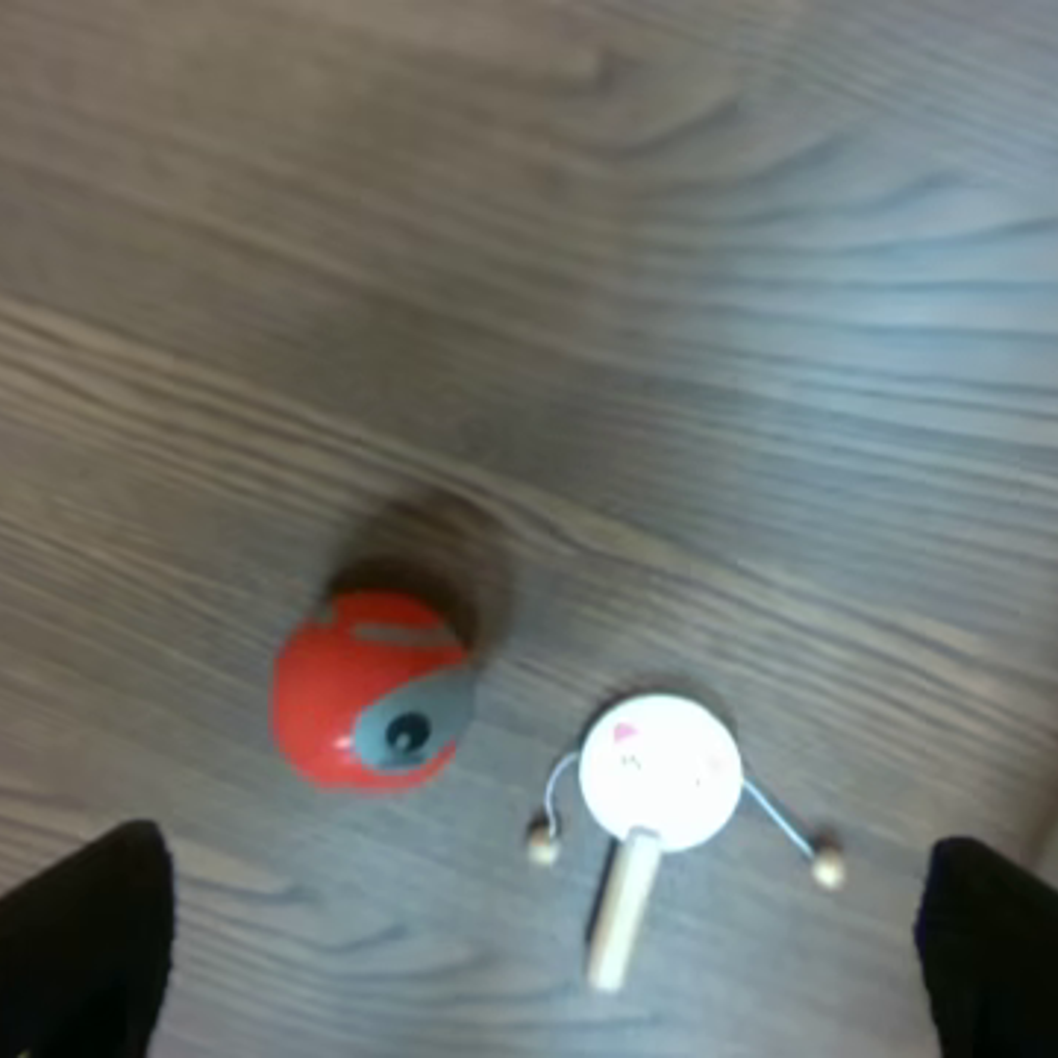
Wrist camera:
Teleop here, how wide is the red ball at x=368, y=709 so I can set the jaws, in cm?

5.4 cm

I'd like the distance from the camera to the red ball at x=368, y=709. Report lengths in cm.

25.1 cm

